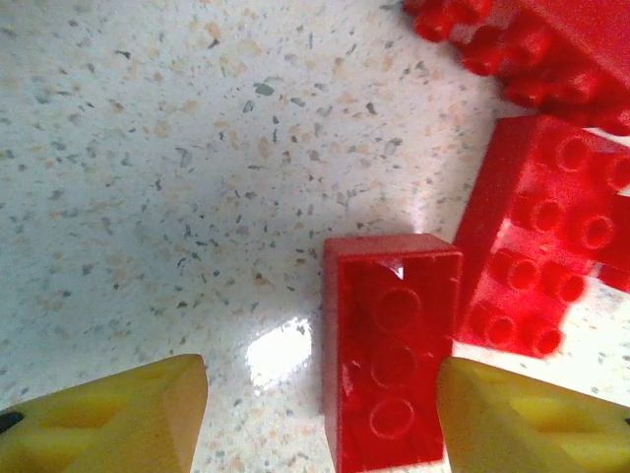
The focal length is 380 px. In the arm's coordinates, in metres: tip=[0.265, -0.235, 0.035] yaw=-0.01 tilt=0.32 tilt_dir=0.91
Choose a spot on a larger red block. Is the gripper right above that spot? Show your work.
Larger red block: pixel (536, 226)
Going straight down, the gripper lands at: (304, 330)
Offset right in the image ≈ 0.062 m
Offset up in the image ≈ 0.034 m
Image right, in the arm's axes = (cos(yaw), sin(yaw)) = (cos(-0.01), sin(-0.01)) = (1.000, -0.010)
Image up, in the arm's axes = (-sin(yaw), cos(yaw)) = (0.010, 1.000)
Move = offset right × image right + offset up × image up = 0.062 × (1.000, -0.010) + 0.034 × (0.010, 1.000) = (0.062, 0.033) m
New position = tip + move = (0.265, -0.235) + (0.062, 0.033) = (0.327, -0.202) m
Distance to move = √(0.062² + 0.033²) = 0.070 m
Lined up (within 0.02 m)? 0.070 ≥ 0.02, so no
